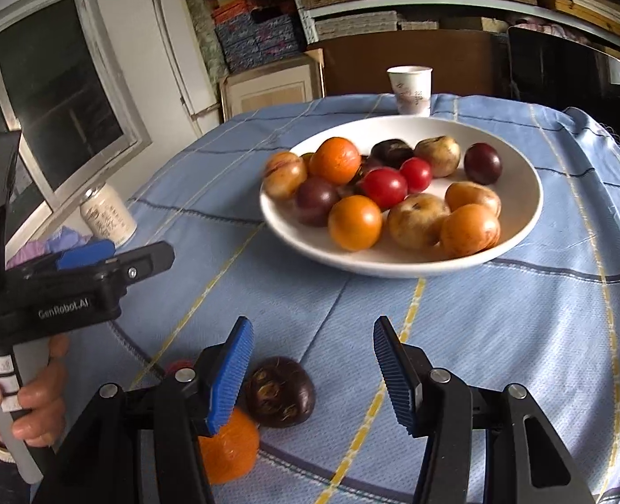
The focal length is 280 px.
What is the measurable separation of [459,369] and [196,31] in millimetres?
1829

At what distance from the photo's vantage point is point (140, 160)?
115.4cm

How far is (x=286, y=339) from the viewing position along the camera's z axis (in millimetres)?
170

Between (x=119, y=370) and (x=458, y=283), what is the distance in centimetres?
27.3

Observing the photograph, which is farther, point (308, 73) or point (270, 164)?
point (308, 73)

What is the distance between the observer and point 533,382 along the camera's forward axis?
10.2 centimetres

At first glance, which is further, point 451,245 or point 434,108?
point 434,108

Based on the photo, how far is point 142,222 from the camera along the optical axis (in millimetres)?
359

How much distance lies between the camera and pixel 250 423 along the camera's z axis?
4.52 inches

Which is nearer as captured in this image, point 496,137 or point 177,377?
point 177,377

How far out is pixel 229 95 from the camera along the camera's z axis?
1.351m

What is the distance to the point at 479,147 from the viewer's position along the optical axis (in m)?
0.206

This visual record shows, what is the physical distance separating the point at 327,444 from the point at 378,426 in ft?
0.092

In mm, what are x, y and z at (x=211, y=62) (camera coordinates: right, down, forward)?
(-597, -1130, 1285)

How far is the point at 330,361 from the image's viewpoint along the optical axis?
152 millimetres

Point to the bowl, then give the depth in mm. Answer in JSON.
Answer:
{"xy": [523, 216], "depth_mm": 151}

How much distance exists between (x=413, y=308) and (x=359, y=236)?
5.8 centimetres

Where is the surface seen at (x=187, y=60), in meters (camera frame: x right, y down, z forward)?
(-0.691, -1.073, 1.157)
